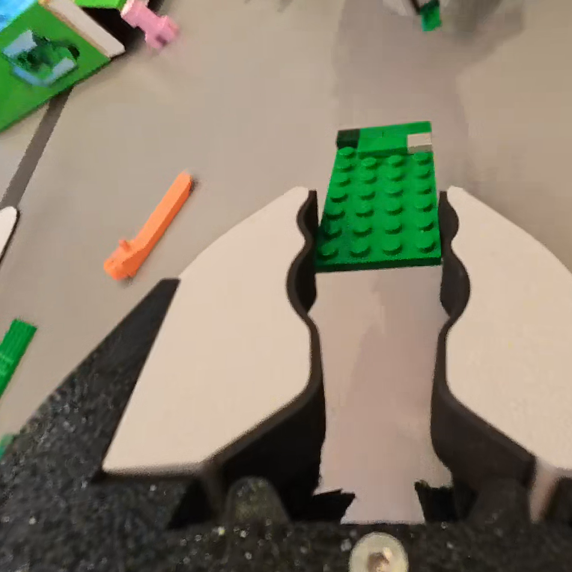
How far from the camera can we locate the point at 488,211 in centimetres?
10.7

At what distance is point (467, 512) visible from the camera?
0.444 ft

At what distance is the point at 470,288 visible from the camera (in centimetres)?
8.7

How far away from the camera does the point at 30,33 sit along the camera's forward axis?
48.9cm

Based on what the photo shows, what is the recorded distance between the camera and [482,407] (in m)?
0.068

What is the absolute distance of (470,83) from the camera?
0.187 m

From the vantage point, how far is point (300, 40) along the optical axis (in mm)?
292

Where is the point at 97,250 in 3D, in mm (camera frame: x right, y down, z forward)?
(-122, -27, 354)

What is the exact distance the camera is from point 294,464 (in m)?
0.079

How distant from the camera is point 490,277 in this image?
8.9cm
